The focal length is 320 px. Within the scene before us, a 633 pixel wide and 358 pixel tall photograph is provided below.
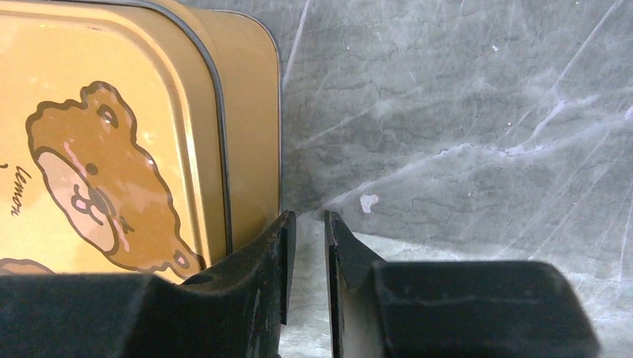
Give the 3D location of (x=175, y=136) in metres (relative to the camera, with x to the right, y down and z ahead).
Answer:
(-0.040, -0.011, 0.088)

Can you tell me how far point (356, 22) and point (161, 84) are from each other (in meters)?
0.07

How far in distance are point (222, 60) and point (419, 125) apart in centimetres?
7.6

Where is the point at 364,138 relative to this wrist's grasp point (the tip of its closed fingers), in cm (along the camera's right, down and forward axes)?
(2.3, -3.5, -1.4)

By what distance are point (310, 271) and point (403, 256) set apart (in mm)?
49

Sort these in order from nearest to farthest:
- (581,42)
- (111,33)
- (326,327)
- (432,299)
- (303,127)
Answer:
(432,299) → (111,33) → (581,42) → (303,127) → (326,327)

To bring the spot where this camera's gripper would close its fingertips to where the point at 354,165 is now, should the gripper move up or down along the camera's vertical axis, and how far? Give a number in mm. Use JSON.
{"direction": "up", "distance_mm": 24}

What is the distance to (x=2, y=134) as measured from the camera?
0.11 meters

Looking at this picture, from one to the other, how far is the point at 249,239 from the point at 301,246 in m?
0.05

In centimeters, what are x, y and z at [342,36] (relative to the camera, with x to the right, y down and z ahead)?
(0.8, -5.4, 12.3)

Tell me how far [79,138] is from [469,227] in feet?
0.48

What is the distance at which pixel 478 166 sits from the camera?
12.7 cm

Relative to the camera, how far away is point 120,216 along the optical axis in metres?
0.10

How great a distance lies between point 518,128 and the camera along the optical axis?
0.387 ft

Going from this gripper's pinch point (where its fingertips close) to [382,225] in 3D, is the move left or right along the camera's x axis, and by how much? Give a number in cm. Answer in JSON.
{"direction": "right", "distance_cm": 3.3}

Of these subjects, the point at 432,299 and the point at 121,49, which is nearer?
the point at 432,299

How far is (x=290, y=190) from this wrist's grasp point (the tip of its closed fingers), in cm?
1.6

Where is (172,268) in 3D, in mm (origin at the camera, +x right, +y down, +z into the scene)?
(-48, 29, 103)

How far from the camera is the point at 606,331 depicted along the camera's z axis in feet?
0.45

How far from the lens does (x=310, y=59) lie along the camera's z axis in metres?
0.13

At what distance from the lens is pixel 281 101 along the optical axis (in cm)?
13.8

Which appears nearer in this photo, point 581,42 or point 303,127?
point 581,42

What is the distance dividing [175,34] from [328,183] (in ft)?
0.28

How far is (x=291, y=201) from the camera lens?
0.15m

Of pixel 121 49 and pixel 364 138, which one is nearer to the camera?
pixel 121 49

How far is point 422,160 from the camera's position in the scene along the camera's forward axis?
13.2cm

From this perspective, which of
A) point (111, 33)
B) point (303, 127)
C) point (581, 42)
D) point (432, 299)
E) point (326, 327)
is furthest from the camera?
point (326, 327)
